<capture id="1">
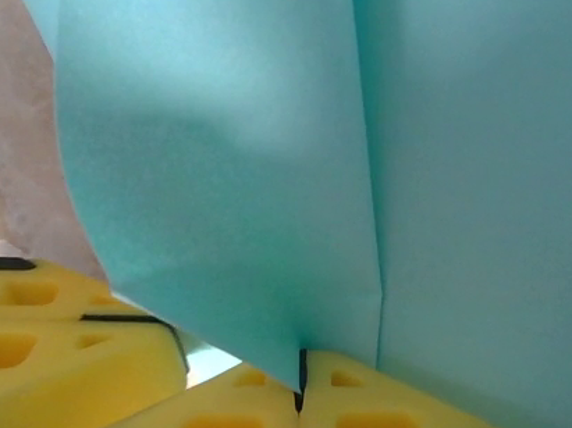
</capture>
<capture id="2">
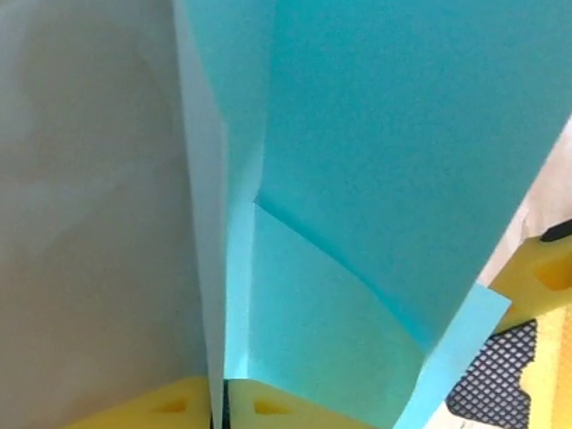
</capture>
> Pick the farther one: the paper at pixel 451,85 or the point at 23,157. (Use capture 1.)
the point at 23,157
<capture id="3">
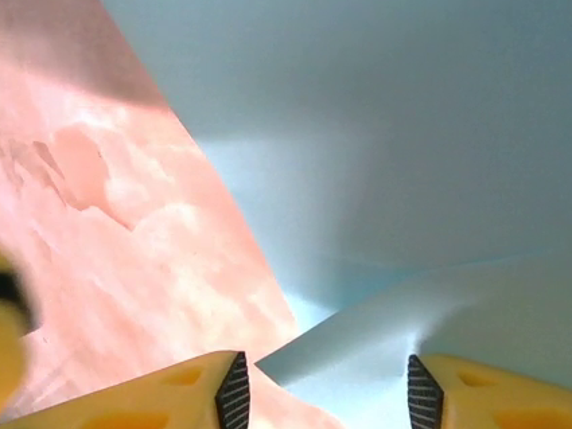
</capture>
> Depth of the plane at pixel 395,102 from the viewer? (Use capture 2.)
8.1 cm
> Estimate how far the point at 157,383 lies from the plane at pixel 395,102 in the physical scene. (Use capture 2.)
6.0 cm
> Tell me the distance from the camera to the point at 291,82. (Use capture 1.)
7.3 cm
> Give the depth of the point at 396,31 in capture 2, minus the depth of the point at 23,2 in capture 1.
-3.7 cm
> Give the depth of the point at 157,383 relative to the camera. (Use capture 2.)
9.3 cm
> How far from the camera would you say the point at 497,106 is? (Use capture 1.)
6.2 cm
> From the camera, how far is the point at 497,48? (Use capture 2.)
7.1 cm
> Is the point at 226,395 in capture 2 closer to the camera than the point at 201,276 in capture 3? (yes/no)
yes
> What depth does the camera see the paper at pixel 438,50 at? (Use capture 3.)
6.5 cm
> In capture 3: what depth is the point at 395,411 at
10.2 cm
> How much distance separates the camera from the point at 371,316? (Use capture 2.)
9.6 cm
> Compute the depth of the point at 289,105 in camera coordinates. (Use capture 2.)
9.1 cm
